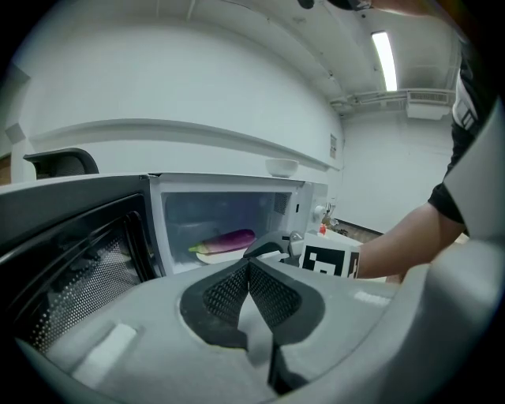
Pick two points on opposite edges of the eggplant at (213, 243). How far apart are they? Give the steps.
Physical size ≈ 16.9 cm
Opposite edges: (188, 249), (254, 236)
Size in pixels = √((254 - 188)² + (249 - 236)²) = 67 px
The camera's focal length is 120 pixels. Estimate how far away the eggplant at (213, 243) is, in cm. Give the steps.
Depth = focal length · physical size / size in pixels = 120 · 16.9 / 67 = 30.3 cm
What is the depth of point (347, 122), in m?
2.45
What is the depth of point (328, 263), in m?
0.11
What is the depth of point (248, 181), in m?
0.23
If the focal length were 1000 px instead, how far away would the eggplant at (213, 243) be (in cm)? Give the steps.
Depth = focal length · physical size / size in pixels = 1000 · 16.9 / 67 = 252.2 cm
